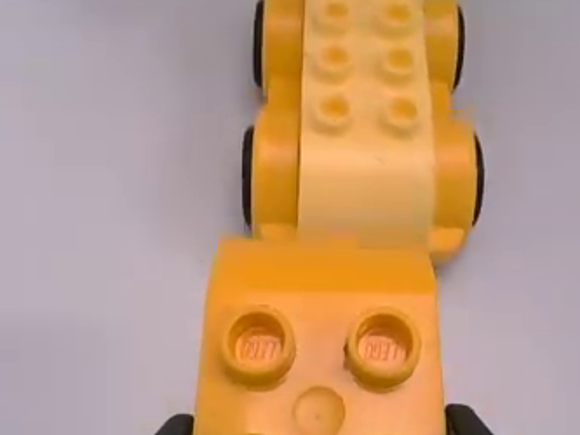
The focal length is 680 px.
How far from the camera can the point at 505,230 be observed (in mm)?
188

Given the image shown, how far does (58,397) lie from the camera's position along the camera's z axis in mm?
168

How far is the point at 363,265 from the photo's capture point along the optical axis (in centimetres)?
9.8

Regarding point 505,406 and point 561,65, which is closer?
point 505,406

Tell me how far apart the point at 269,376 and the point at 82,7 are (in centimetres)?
18.5

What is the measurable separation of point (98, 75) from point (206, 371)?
0.501 ft

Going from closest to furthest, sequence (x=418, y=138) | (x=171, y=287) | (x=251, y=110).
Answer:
(x=418, y=138), (x=171, y=287), (x=251, y=110)

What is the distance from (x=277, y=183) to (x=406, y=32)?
0.167ft

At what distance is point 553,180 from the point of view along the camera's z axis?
0.196m

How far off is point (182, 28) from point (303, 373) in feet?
0.544

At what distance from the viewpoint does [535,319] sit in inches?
6.91

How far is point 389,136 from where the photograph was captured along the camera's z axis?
0.517 ft

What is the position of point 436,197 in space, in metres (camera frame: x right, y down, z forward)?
(0.035, -0.005, 0.160)

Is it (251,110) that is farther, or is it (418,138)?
(251,110)

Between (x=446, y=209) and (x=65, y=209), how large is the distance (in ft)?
0.346

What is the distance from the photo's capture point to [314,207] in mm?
159

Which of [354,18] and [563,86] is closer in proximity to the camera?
[354,18]

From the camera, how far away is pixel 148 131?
0.206 m

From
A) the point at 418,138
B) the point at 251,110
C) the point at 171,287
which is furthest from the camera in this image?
the point at 251,110

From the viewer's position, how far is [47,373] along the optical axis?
0.171m

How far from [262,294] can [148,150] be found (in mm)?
120

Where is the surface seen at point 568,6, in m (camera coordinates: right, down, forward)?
(0.097, -0.074, 0.231)

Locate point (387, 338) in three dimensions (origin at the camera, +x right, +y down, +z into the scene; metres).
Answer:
(0.013, 0.016, 0.090)
